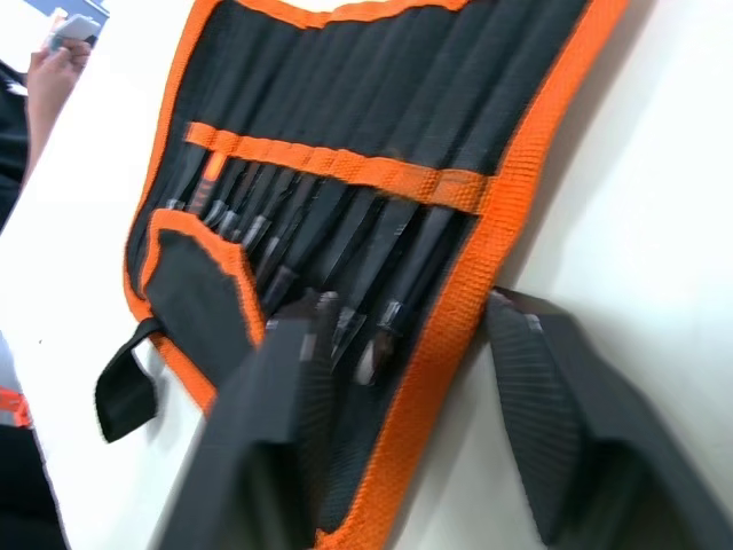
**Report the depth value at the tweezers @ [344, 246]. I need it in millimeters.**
126 mm

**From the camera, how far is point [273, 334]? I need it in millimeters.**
75 mm

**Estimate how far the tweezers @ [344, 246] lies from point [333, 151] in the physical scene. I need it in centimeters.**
3.3 cm

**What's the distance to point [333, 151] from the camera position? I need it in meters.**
0.140 m

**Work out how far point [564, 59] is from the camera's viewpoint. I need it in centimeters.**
9.6 cm

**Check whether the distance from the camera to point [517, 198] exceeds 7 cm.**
Yes

